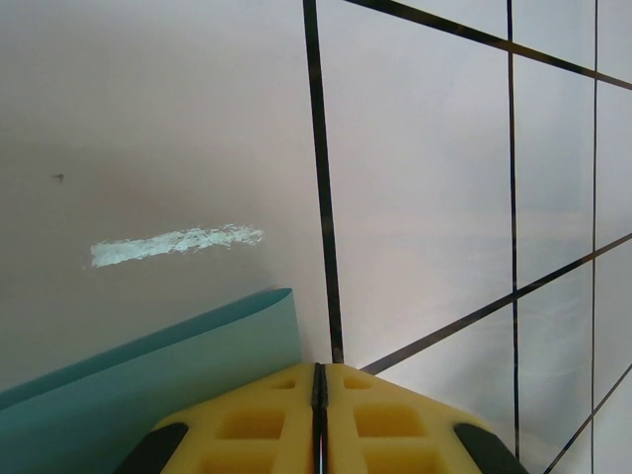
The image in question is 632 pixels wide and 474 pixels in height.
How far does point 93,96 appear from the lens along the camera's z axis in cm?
6.5

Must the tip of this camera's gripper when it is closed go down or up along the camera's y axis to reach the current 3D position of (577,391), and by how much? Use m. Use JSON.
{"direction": "down", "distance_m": 0.053}

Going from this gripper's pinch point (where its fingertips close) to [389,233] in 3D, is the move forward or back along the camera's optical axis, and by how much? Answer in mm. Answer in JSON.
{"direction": "forward", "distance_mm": 19}

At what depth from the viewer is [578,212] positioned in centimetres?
20.7

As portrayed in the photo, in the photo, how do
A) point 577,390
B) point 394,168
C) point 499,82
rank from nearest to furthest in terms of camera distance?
point 394,168 < point 499,82 < point 577,390

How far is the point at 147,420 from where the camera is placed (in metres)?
0.072

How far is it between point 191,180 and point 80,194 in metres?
0.019

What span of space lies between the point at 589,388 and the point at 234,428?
248mm

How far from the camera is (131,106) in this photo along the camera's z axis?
6.8cm

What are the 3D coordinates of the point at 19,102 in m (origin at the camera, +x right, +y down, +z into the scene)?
(-0.045, -0.021, 0.059)

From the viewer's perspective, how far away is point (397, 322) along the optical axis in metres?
0.117

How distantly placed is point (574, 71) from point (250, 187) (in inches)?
7.71

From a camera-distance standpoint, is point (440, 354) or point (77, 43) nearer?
point (77, 43)

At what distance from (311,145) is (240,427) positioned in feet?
0.205

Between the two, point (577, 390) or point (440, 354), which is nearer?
point (440, 354)

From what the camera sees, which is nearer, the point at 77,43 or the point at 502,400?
the point at 77,43

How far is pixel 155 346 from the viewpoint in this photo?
7.3 cm

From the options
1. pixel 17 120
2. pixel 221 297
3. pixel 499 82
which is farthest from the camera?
pixel 499 82

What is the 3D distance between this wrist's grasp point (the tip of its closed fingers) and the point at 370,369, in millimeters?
23

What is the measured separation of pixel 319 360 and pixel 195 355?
0.034m

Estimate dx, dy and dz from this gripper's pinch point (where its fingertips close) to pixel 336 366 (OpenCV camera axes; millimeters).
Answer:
(3, -6, -7)

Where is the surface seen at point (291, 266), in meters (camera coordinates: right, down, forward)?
(-0.005, 0.006, 0.092)

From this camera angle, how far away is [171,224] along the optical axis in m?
0.074

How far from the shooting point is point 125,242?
0.069 metres

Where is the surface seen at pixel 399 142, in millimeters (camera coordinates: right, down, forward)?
(25, -28, 113)

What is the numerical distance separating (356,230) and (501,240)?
81mm

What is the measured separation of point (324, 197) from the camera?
97 millimetres
